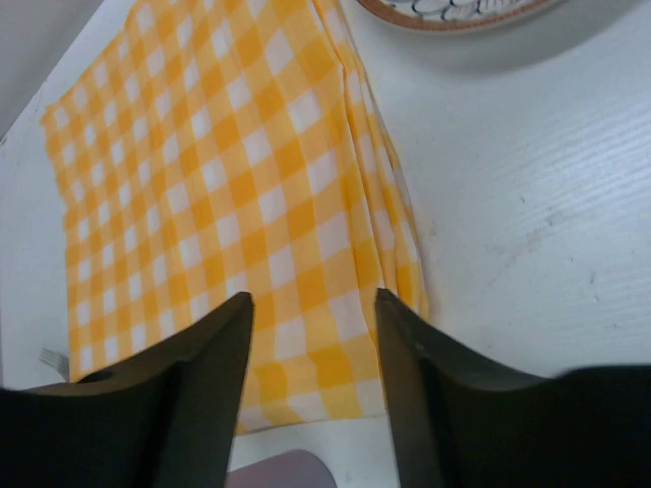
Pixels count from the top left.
Vertical direction in the photo, the cloth @ (222, 155) to the plate @ (428, 15): up.
With the cloth @ (222, 155) as reference, camera depth of the plate @ (428, 15): closer.
Since the plate @ (428, 15) won't move, the cloth @ (222, 155) must go to the right in the image to meet it.
